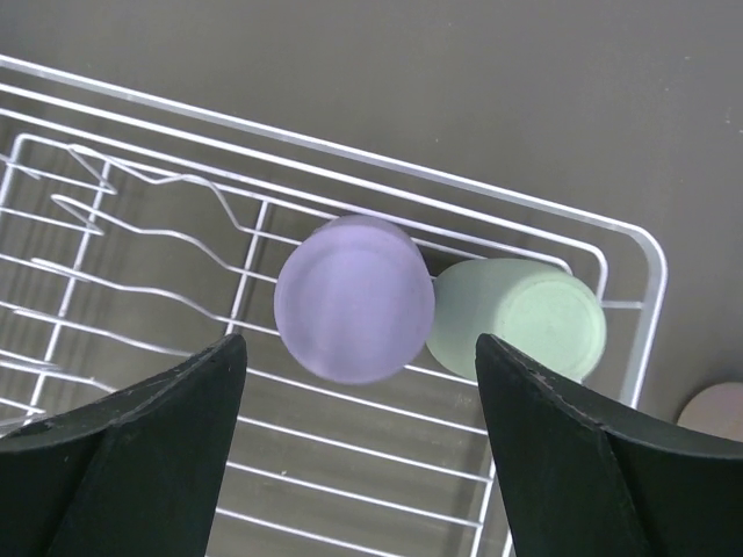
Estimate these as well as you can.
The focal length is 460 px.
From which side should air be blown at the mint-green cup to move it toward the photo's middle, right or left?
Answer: Right.
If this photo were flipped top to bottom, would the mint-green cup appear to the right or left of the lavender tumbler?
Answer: Right.
